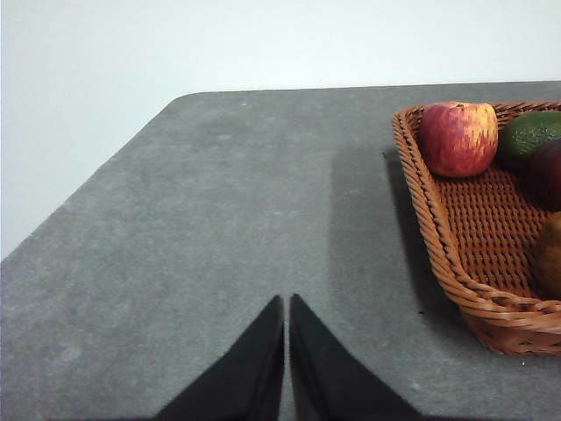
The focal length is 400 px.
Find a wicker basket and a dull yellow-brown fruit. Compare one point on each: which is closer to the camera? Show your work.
Wicker basket: at (479, 223), depth ~ 32.7 cm
Dull yellow-brown fruit: at (548, 259), depth ~ 24.1 cm
Depths: 24.1 < 32.7
Closer: dull yellow-brown fruit
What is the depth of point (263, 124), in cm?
58.3
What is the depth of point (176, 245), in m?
0.34
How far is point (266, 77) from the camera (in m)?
0.70
